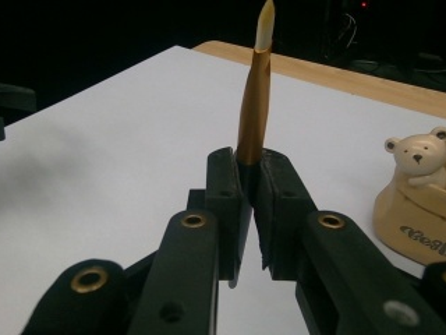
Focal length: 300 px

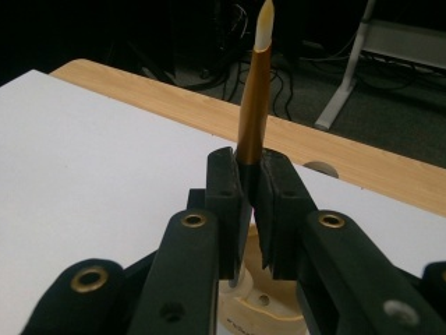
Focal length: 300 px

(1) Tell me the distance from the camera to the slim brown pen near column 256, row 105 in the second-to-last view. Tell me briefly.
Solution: Looks like 3.7 inches.
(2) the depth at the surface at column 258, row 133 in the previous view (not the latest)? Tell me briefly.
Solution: Close to 3.8 inches.
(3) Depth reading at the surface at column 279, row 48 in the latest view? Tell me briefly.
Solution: Roughly 73.8 inches.
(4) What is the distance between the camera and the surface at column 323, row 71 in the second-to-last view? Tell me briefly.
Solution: Close to 20.4 inches.
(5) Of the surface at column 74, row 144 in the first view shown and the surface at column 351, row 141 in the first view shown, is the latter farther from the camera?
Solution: No.
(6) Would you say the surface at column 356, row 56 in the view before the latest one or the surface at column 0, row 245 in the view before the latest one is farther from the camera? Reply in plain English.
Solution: The surface at column 356, row 56 in the view before the latest one, I'd say.
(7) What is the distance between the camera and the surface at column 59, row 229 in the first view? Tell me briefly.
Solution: Maybe 12.2 inches.
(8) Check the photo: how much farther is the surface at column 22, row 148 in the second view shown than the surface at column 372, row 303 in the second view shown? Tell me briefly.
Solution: 14.5 inches.
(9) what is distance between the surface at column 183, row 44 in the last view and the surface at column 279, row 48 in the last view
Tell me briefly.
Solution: The distance is about 24.0 inches.
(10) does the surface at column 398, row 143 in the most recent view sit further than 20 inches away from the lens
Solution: Yes.
